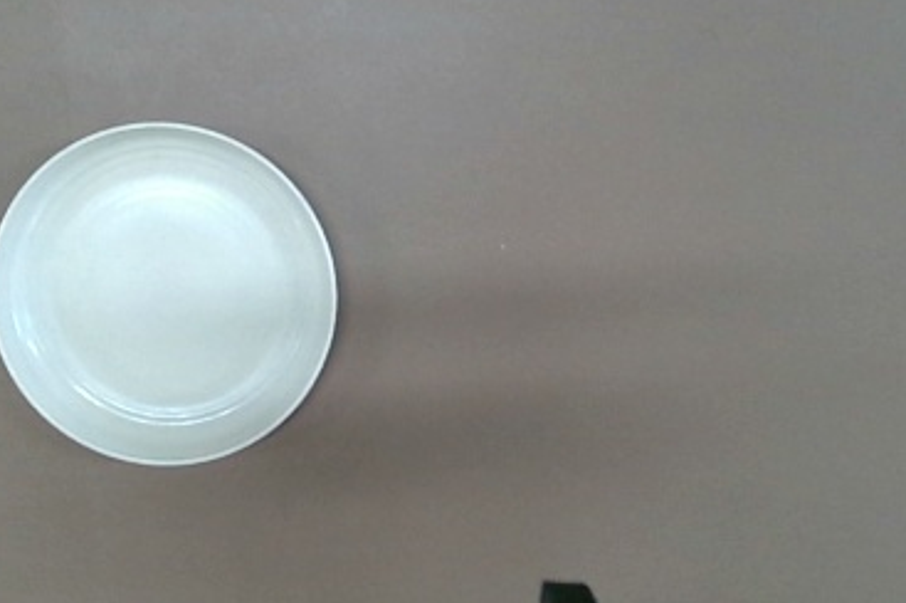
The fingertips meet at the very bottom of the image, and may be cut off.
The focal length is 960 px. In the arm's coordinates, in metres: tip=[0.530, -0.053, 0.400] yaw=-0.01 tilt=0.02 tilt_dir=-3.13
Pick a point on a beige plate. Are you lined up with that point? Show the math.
Beige plate: pixel (164, 297)
Spot straight below the gripper: (320, 280)
Error right in the picture ≈ -0.093 m
Error up in the picture ≈ -0.012 m
Picture right, in the arm's axes = (cos(yaw), sin(yaw)) = (cos(-0.01), sin(-0.01)) = (1.000, -0.010)
Picture up, in the arm's axes = (-sin(yaw), cos(yaw)) = (0.010, 1.000)
Move = error right * picture right + error up * picture up = -0.093 * (1.000, -0.010) + (-0.012) * (0.010, 1.000) = (-0.093, -0.011) m
New position = tip + move = (0.530, -0.053) + (-0.093, -0.011) = (0.437, -0.064) m
Length of the move = sqrt((-0.093)^2 + (-0.011)^2) = 0.094 m
Lined up (within 0.02 m)? 0.094 >= 0.02, so no
